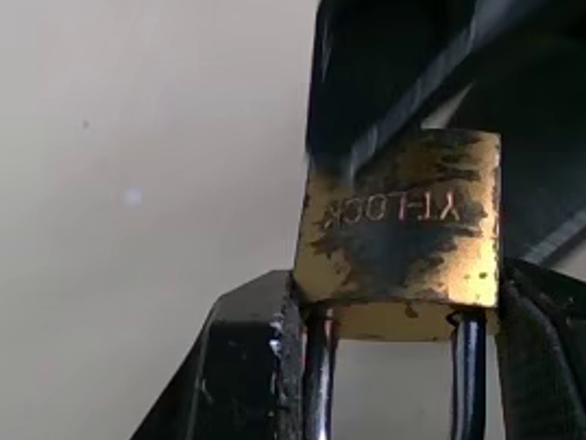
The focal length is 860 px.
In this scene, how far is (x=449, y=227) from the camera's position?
0.312 ft

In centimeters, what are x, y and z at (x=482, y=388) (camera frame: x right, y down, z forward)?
(2.0, 1.8, 8.9)

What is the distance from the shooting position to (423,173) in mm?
99

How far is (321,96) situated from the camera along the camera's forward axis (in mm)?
103

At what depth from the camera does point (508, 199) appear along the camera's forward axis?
11.4cm

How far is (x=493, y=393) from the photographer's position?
5.94 inches

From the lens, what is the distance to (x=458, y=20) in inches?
3.61

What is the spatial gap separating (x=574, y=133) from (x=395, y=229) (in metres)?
0.038

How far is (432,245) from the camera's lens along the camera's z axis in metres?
0.095

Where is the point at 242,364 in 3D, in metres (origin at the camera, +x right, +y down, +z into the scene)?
(-0.004, 0.012, 0.073)

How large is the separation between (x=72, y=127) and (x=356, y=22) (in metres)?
0.176

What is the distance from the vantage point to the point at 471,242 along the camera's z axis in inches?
3.69

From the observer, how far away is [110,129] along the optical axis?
257 millimetres

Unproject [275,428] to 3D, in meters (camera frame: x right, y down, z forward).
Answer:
(-0.001, 0.016, 0.067)
